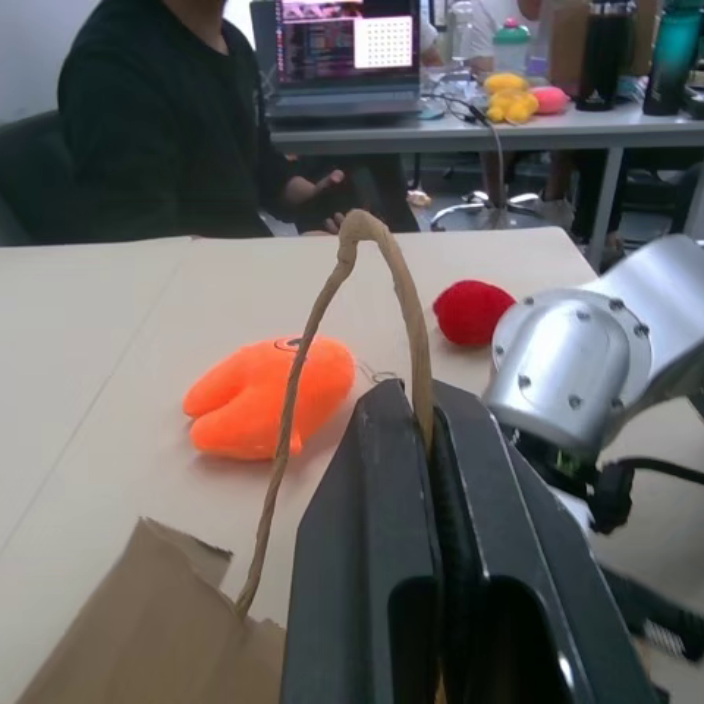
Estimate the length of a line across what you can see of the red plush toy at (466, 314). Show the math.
True size ≈ 5.6 cm
Endpoints: (451, 341), (486, 283)
Size in the image = √((486 - 451)² + (341 - 283)²) = 68 px
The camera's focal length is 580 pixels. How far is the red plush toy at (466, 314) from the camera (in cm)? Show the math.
Distance from the camera = focal length × true size / size in the image = 580 × 5.6 / 68 = 47.8 cm
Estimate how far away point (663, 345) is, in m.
0.24
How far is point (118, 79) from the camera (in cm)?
82.9
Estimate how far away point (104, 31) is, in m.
0.83
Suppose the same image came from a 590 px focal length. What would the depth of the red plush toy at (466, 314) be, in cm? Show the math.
Distance from the camera = focal length × true size / size in the image = 590 × 5.6 / 68 = 48.6 cm
